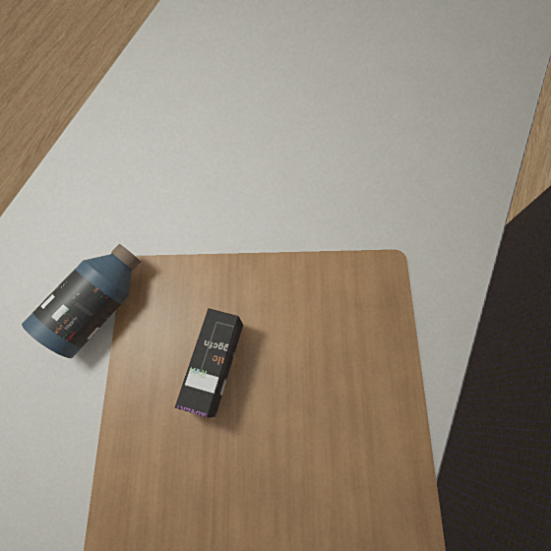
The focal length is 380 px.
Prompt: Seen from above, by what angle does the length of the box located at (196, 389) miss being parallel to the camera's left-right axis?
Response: 75 deg

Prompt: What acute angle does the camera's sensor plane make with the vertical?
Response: 70 deg

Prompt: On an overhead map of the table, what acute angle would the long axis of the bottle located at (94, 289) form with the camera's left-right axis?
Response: 53 deg

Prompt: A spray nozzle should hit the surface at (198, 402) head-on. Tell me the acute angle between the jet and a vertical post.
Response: 0 deg

